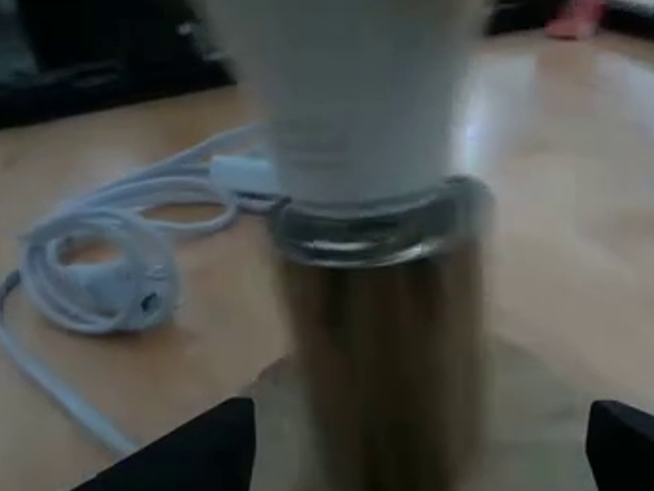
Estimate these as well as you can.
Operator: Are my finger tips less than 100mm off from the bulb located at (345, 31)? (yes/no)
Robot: yes
